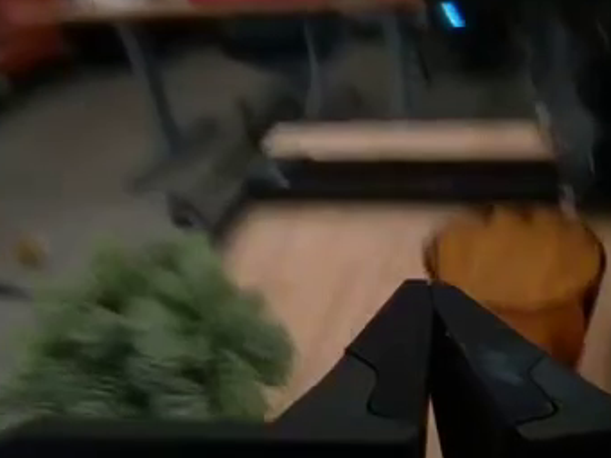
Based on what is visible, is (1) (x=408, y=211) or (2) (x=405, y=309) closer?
(2) (x=405, y=309)

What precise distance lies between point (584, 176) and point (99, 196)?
7.664 feet

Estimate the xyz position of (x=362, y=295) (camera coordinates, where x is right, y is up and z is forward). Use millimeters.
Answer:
(43, -49, 433)

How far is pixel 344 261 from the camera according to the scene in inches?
18.71

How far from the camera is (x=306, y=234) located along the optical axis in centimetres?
52.1

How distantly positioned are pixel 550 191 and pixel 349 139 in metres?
0.234

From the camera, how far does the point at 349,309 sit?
1.385 ft

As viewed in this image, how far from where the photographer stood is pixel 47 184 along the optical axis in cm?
274.4

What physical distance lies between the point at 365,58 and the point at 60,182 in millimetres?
1514

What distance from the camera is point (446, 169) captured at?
1.810 feet

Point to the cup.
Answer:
[513, 272]

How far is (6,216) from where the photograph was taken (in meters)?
2.539

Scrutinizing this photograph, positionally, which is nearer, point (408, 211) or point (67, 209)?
point (408, 211)

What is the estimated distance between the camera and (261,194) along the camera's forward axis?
1.934ft

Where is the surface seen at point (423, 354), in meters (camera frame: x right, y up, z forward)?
(0.015, -0.016, 0.074)

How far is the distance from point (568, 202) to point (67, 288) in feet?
1.309

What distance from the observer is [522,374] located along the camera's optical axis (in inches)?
2.66
